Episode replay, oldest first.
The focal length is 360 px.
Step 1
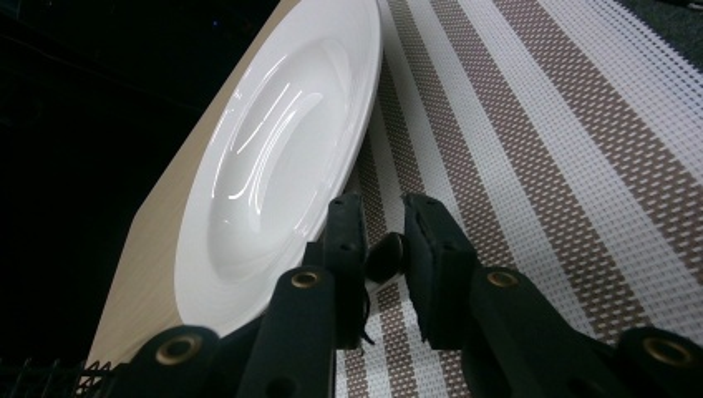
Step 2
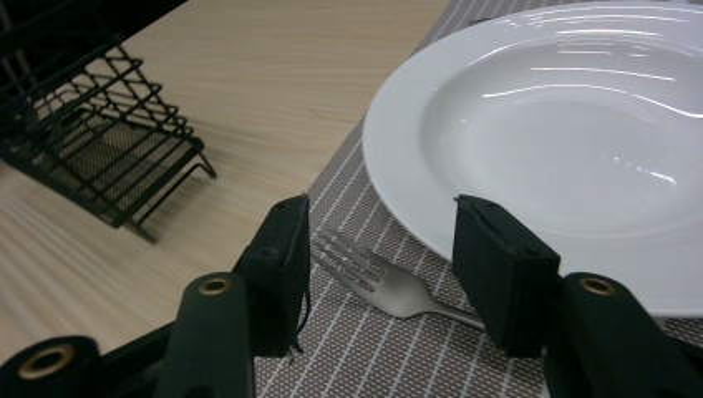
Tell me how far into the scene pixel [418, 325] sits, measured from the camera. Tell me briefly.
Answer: Approximately 16.1 cm.
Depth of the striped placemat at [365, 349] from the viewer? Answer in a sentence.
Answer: I'd estimate 16.1 cm.
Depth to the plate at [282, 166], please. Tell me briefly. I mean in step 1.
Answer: Estimated at 25.2 cm.
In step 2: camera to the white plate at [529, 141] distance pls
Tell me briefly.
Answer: 21.1 cm or so.
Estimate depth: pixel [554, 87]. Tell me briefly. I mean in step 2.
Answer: 22.9 cm or so.
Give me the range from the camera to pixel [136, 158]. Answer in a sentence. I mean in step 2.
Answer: Pixel [136, 158] sits about 31.4 cm away.
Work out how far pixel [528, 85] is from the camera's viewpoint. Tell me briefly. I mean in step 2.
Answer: 23.4 cm from the camera.
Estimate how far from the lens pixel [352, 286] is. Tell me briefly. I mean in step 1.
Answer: Somewhere near 7.6 cm.
